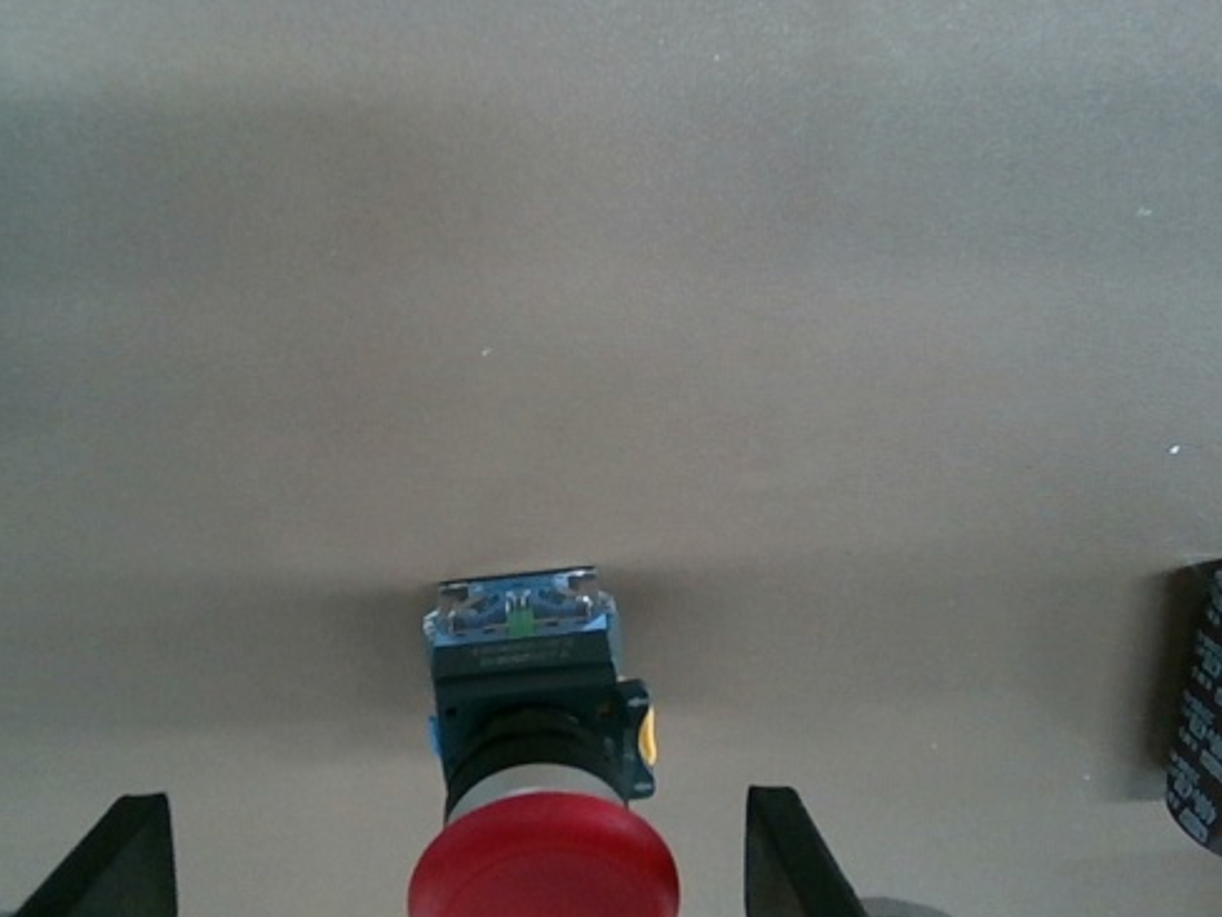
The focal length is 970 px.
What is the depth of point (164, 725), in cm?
21.0
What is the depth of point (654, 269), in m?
0.180
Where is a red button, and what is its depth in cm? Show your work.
Position in the image: (544, 900)
Edges: (409, 901), (677, 901)
Apparent size = 677 - 409 = 268 px
True size ≈ 3.9 cm
Depth = focal length × true size / apparent size = 970 × 3.9 / 268 = 14.1 cm
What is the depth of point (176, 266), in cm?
17.5
